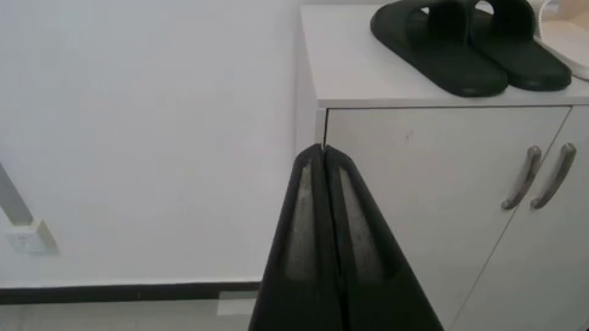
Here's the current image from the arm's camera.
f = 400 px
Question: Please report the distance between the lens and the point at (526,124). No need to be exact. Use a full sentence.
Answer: Relative to the camera, the point at (526,124) sits at a depth of 37 centimetres.

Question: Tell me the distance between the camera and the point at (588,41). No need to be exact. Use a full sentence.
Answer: The estimated depth of the point at (588,41) from the camera is 41 centimetres.

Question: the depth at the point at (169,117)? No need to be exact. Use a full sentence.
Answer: The distance from the camera to the point at (169,117) comes out to 62 centimetres.

